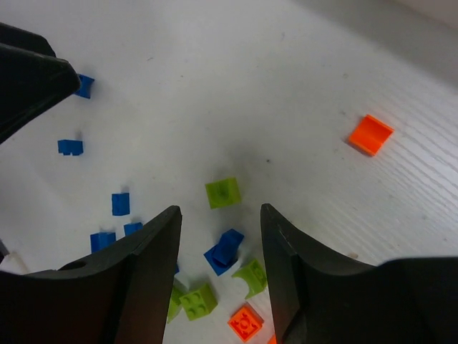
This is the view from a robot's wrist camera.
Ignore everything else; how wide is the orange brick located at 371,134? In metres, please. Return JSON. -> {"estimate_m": 0.015}
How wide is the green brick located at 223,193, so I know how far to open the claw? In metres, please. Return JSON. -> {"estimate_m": 0.019}
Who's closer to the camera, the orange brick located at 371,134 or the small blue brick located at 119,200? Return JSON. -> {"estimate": "orange brick"}
